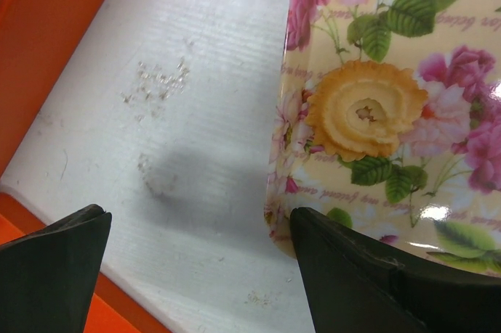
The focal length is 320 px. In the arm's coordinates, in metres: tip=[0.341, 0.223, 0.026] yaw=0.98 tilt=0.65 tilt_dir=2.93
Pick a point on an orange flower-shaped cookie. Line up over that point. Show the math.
Orange flower-shaped cookie: at (366, 101)
Spot straight below the gripper: (206, 201)
Gap right in the image ≈ 0.068 m
Gap up in the image ≈ 0.051 m
Image right, in the arm's axes = (cos(yaw), sin(yaw)) = (cos(0.98), sin(0.98)) = (0.557, 0.830)
Image up, in the arm's axes = (-sin(yaw), cos(yaw)) = (-0.830, 0.557)
Move = gap right × image right + gap up × image up = 0.068 × (0.557, 0.830) + 0.051 × (-0.830, 0.557) = (-0.004, 0.085) m
New position = tip + move = (0.341, 0.223) + (-0.004, 0.085) = (0.337, 0.308) m
Length of the move = √((-0.004)² + 0.085²) = 0.085 m
Lined up already (within 0.02 m)? 0.085 ≥ 0.02, so no
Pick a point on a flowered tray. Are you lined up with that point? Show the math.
Flowered tray: at (392, 156)
Spot straight below the gripper: (206, 201)
Gap right in the image ≈ 0.080 m
Gap up in the image ≈ 0.031 m
Image right, in the arm's axes = (cos(yaw), sin(yaw)) = (cos(0.98), sin(0.98)) = (0.557, 0.830)
Image up, in the arm's axes = (-sin(yaw), cos(yaw)) = (-0.830, 0.557)
Move = gap right × image right + gap up × image up = 0.080 × (0.557, 0.830) + 0.031 × (-0.830, 0.557) = (0.019, 0.084) m
New position = tip + move = (0.341, 0.223) + (0.019, 0.084) = (0.360, 0.307) m
Length of the move = √(0.019² + 0.084²) = 0.086 m
Lined up (within 0.02 m)? 0.086 ≥ 0.02, so no
